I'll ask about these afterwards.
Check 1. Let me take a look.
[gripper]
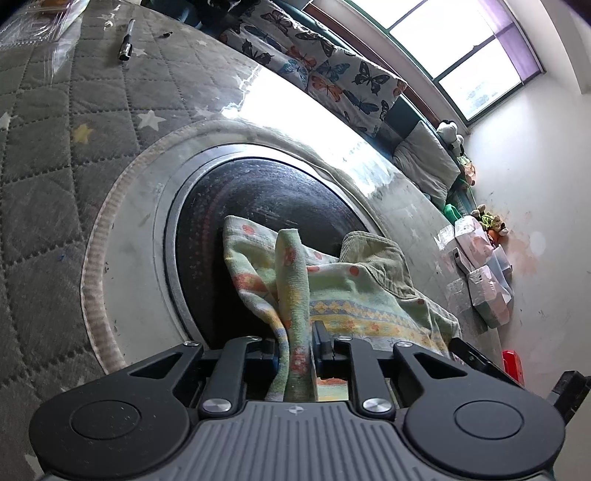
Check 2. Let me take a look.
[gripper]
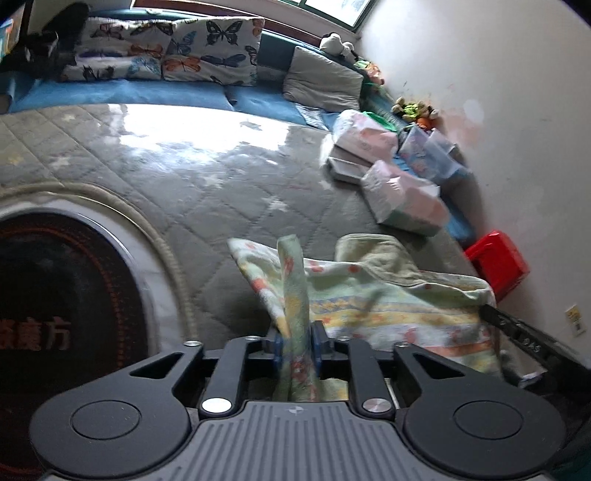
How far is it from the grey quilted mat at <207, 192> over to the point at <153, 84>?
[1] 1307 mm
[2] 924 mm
[1] 1307 mm
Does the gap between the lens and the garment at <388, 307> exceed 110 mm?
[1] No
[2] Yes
[2] Yes
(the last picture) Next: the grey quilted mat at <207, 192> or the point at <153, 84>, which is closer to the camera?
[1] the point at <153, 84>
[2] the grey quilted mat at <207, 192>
[2] the grey quilted mat at <207, 192>
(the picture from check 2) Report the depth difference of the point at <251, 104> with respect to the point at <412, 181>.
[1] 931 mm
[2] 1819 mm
[1] 931 mm
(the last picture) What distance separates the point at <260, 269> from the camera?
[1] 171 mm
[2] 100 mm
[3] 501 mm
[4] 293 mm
[1] 171 mm
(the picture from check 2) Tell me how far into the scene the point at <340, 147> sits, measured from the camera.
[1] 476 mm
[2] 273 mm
[1] 476 mm
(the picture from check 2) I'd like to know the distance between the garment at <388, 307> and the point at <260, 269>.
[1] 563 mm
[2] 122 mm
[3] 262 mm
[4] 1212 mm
[2] 122 mm
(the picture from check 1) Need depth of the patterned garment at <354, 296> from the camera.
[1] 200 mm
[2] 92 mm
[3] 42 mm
[1] 200 mm
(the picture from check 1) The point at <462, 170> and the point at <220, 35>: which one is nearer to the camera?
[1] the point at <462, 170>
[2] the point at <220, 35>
[2] the point at <220, 35>
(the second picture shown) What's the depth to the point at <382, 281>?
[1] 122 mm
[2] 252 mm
[2] 252 mm
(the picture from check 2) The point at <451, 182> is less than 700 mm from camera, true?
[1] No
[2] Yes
[1] No
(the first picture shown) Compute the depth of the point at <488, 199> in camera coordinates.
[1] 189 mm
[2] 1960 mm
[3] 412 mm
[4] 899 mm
[2] 1960 mm
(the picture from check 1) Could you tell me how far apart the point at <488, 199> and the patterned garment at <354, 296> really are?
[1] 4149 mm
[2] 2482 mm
[2] 2482 mm
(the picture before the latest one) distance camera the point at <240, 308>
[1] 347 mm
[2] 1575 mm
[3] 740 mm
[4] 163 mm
[4] 163 mm
